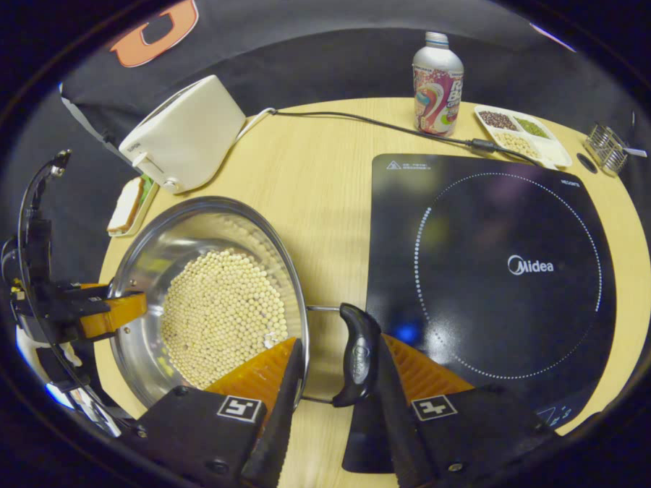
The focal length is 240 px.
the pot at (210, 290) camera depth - 23 centimetres
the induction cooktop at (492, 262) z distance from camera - 14 centimetres
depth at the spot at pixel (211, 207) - 19 centimetres
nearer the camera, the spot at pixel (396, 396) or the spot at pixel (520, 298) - The spot at pixel (396, 396)
